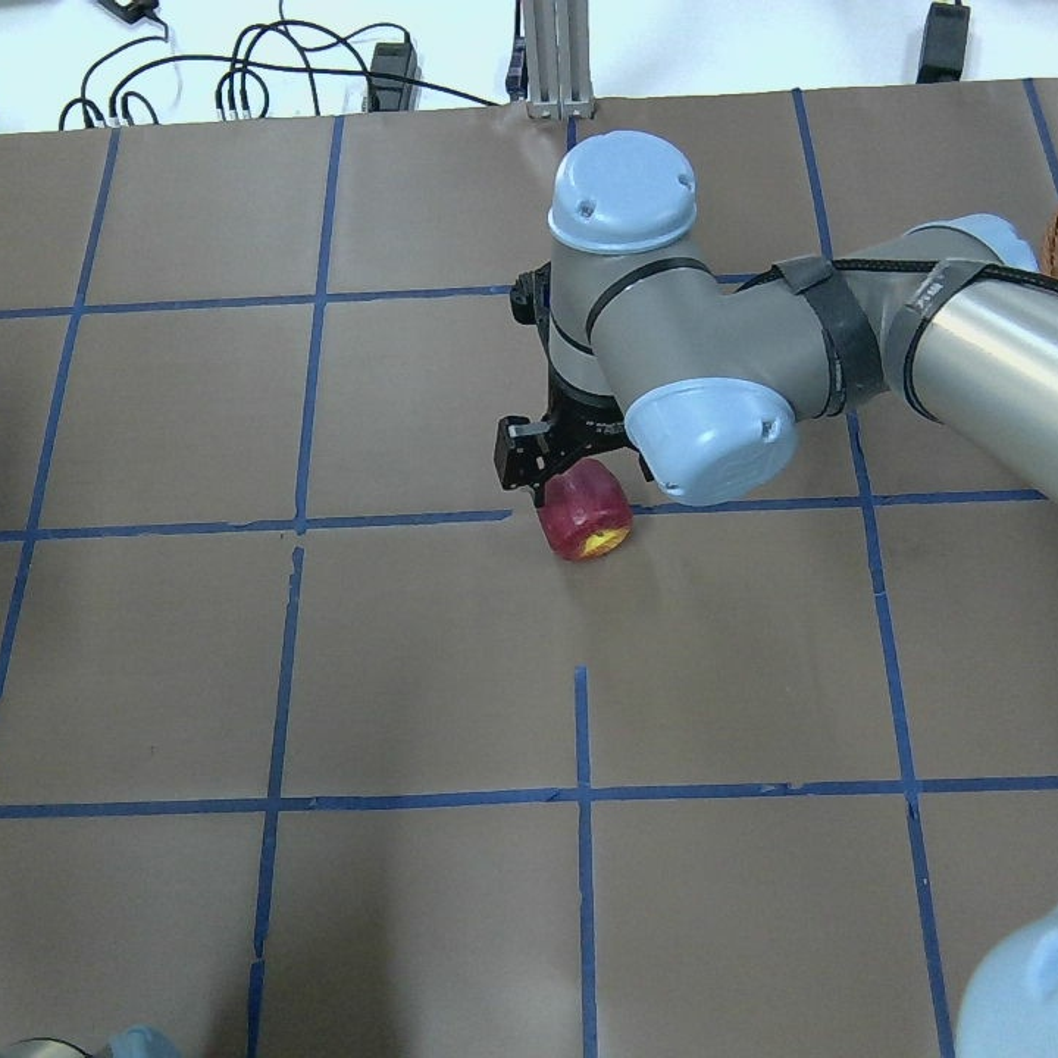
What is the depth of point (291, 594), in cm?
86.7
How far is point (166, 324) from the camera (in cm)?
99.0
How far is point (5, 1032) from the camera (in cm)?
74.0
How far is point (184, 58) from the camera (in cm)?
124.1
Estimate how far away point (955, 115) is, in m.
1.044
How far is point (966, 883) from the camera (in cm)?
74.6
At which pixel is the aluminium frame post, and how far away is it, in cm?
(556, 33), 97.4 cm
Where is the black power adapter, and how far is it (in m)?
(944, 46), 1.156 m
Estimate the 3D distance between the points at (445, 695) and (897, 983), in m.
0.391
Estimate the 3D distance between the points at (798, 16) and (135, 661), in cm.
103.0
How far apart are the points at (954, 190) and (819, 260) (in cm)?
59.5
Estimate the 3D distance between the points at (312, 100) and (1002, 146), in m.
0.759
